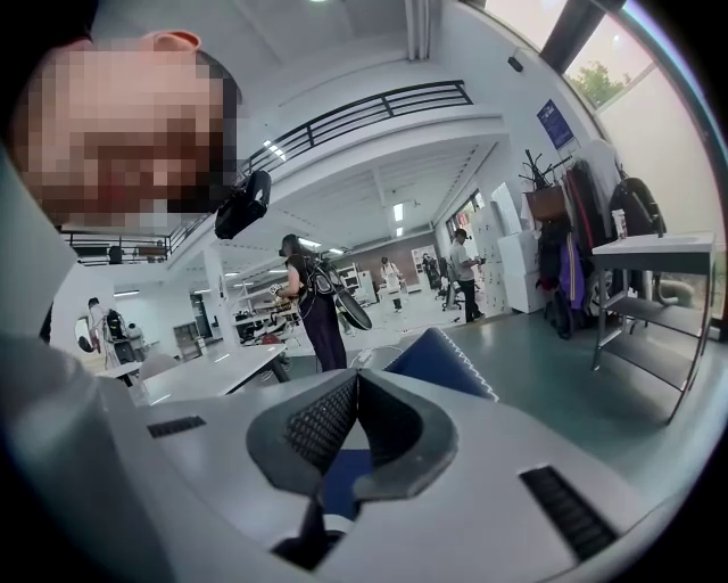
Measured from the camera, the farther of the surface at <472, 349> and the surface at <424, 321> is the surface at <424, 321>.
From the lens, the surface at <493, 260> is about 2.43 m away.
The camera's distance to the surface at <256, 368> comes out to 0.49 m.
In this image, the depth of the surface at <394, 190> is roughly 3.45 m.
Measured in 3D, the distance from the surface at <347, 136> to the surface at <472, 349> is 3.01 m.
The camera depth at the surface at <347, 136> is 1.83 m.
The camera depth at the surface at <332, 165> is 2.02 m.
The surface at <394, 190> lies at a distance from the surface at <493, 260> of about 2.45 m.
